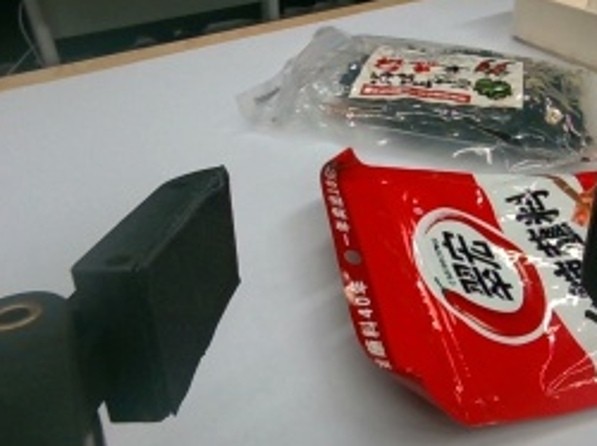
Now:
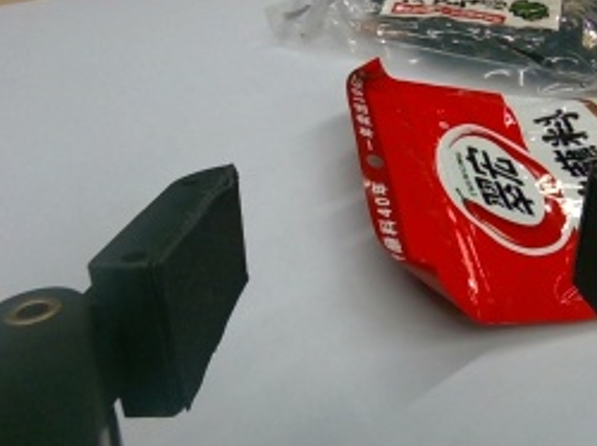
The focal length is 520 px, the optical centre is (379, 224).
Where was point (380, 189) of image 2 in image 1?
[360, 288]
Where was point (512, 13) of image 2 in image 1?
[476, 91]
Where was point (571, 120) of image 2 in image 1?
[542, 197]
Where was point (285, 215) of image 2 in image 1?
[263, 314]
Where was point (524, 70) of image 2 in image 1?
[491, 148]
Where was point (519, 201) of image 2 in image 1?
[497, 286]
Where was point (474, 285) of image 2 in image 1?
[458, 382]
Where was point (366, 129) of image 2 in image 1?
[342, 223]
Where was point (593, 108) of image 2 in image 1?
[561, 184]
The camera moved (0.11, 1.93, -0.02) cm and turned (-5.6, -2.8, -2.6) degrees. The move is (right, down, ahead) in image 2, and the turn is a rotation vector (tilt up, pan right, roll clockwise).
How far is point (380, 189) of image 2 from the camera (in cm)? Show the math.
In image 1: (360, 288)
Lens distortion: small
With the camera's turn undone = (360, 288) rotated by (5.6, 2.8, 2.6) degrees = (384, 236)
Shift in y = 236 - 189 = 47 px
Pixels from centre = 236 - 224 = 12 px
Depth = (focal length * move down - pixels from centre * move ahead) / shift = (520 * 1.93 - 12 * (-0.02)) / 47 = (1003.6 - (-0.24)) / 47 = 1003.84 / 47 = 21.4 cm
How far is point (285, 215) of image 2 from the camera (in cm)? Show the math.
In image 1: (263, 314)
Lens distortion: small
With the camera's turn undone = (263, 314) rotated by (5.6, 2.8, 2.6) degrees = (288, 257)
Shift in y = 257 - 215 = 42 px
Pixels from centre = 257 - 224 = 33 px
Depth = (focal length * move down - pixels from centre * move ahead) / shift = (520 * 1.93 - 33 * (-0.02)) / 42 = (1003.6 - (-0.66)) / 42 = 1004.26 / 42 = 23.9 cm
